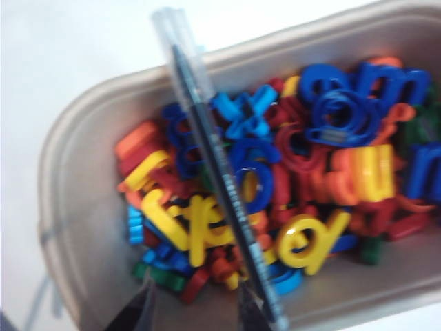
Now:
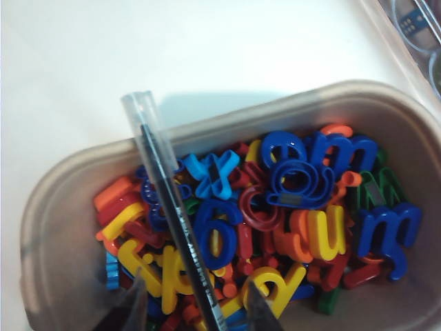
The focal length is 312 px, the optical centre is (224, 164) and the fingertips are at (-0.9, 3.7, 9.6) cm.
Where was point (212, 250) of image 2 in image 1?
[245, 196]
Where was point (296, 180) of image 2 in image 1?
[339, 117]
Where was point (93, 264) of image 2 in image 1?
[114, 219]
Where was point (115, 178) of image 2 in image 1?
[138, 121]
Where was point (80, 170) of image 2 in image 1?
[103, 105]
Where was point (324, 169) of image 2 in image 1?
[372, 101]
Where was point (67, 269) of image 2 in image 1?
[88, 225]
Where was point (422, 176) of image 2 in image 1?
out of view
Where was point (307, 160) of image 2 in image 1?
[353, 91]
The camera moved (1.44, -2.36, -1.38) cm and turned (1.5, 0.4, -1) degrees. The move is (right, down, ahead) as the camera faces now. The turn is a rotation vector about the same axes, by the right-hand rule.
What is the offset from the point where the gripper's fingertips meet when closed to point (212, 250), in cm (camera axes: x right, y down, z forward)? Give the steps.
Same point in image 1: (245, 196)
Lens distortion: small
Corrected for the turn = (245, 196) rotated by (-1.5, -0.4, 1) degrees = (242, 205)
Disparity in y = 205 - 250 = -45 px
Pixels from centre = 205 - 164 = 41 px
Depth = (focal length * move down - pixels from centre * move ahead) / disparity = (312 * (-2.36) - 41 * (-1.38)) / (-45) = (-736.32 - (-56.58)) / (-45) = -679.74 / (-45) = 15.1 cm
Right of the camera = (x - centre x) * depth / focal length = (212 - 224) * 15.1 / 312 = -0.6 cm
Down from the camera = (y - centre y) * depth / focal length = (250 - 164) * 15.1 / 312 = 4.2 cm
From the fingertips = (right, down, depth) - fingertips = (-0.6, 4.2, 15.1) - (-0.9, 3.7, 9.6) = (0.3, 0.5, 5.5) cm
Between the fingers? no
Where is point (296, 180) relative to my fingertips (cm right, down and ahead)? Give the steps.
Same point in image 1: (339, 117)
Lens distortion: small
Corrected for the turn = (339, 117) rotated by (-1.5, -0.4, 1) degrees = (337, 127)
Disparity in y = 127 - 180 = -53 px
Pixels from centre = 127 - 164 = -37 px
Depth = (focal length * move down - pixels from centre * move ahead) / disparity = (312 * (-2.36) - (-37) * (-1.38)) / (-53) = (-736.32 - 51.06) / (-53) = -787.38 / (-53) = 14.9 cm
Right of the camera = (x - centre x) * depth / focal length = (296 - 224) * 14.9 / 312 = 3.4 cm
Down from the camera = (y - centre y) * depth / focal length = (180 - 164) * 14.9 / 312 = 0.8 cm
From the fingertips = (right, down, depth) - fingertips = (3.4, 0.8, 14.9) - (-0.9, 3.7, 9.6) = (4.3, -2.9, 5.3) cm
Between the fingers? no
